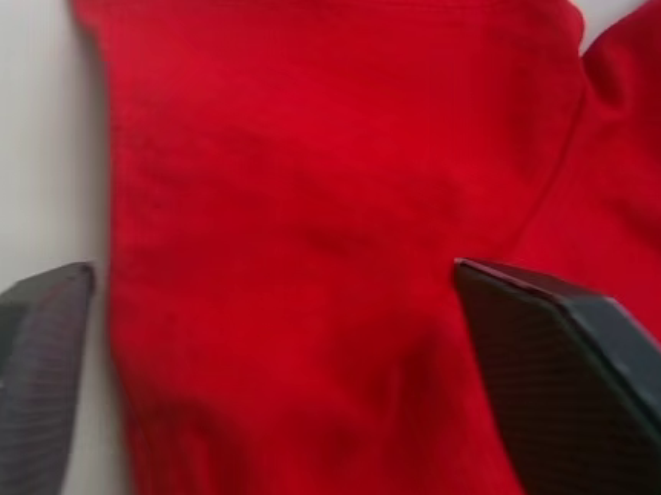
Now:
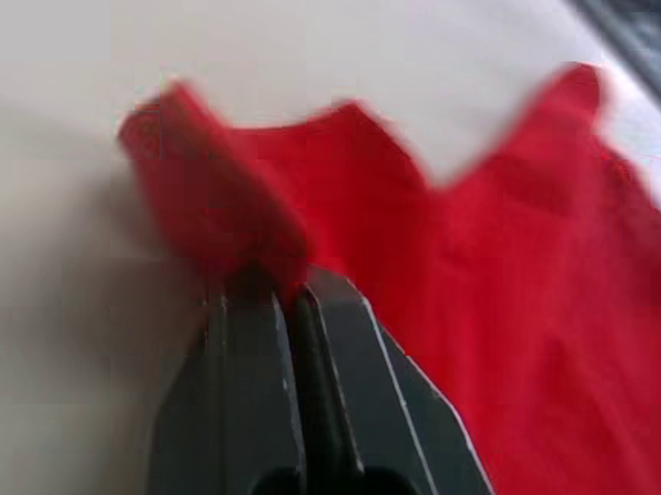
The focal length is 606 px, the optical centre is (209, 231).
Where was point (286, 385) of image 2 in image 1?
on the gripper
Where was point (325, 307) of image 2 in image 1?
on the gripper
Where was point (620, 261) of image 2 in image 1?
out of view
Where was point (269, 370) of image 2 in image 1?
on the gripper
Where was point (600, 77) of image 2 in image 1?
out of view
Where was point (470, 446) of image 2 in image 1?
on the gripper
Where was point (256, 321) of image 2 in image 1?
on the gripper
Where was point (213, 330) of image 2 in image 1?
on the gripper
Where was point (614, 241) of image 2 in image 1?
out of view
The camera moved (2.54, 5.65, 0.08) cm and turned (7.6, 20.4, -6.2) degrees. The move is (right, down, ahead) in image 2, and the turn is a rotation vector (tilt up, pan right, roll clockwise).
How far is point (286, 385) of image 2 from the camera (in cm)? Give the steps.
In image 1: it moves with the camera, so can't triangulate
Estimated depth: about 6.3 cm
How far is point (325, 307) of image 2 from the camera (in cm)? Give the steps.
In image 1: it moves with the camera, so can't triangulate
Estimated depth: about 7.1 cm
